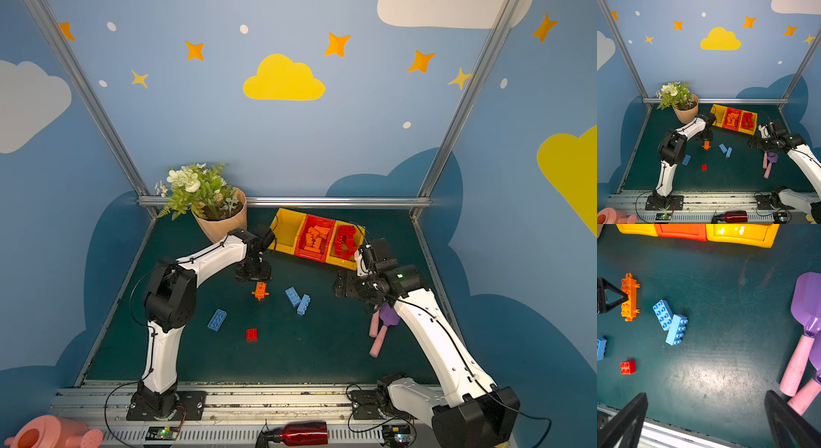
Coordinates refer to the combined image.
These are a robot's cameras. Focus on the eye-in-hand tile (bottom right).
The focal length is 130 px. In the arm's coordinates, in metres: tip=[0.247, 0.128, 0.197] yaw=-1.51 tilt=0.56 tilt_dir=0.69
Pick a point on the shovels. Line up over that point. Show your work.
Shovels: at (818, 298)
Going straight down, the gripper lands at: (729, 351)
Offset right in the picture ≈ 0.142 m
Offset up in the picture ≈ 0.092 m
Picture right, in the arm's axes = (cos(yaw), sin(yaw)) = (cos(-1.51), sin(-1.51)) = (0.061, -0.998)
Picture up, in the arm's axes = (-sin(yaw), cos(yaw)) = (0.998, 0.061)
Move = offset right · picture right + offset up · picture up = 0.142 · (0.061, -0.998) + 0.092 · (0.998, 0.061) = (0.100, -0.136) m
New position = tip + move = (0.247, 0.128) + (0.100, -0.136) = (0.347, -0.008) m
Length of the move = √(0.100² + (-0.136)²) = 0.169 m
Lined up to begin with (within 0.02 m)? 0.169 ≥ 0.02, so no
